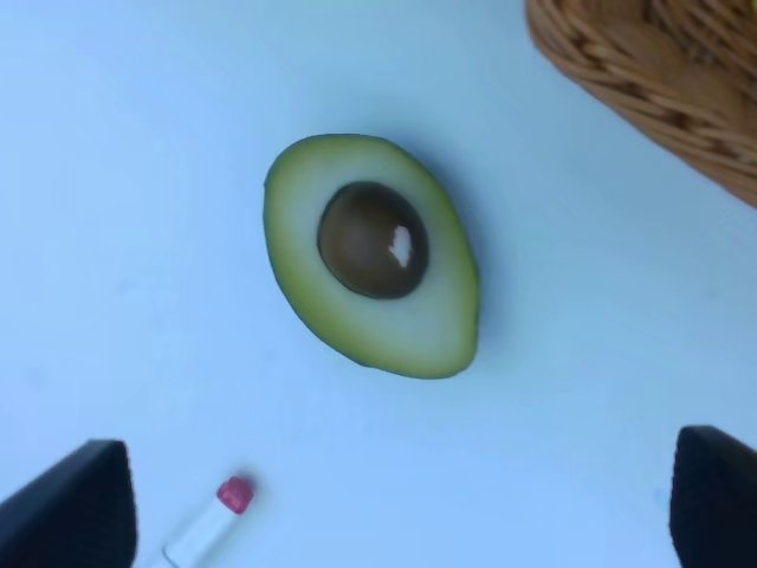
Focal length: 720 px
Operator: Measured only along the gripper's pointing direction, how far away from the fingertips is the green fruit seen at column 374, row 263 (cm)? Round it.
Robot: 12cm forward.
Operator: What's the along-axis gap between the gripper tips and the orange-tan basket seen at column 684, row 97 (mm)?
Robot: The orange-tan basket seen at column 684, row 97 is 109mm ahead.
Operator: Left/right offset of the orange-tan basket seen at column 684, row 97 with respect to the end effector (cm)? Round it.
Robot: 9cm right, more or less.
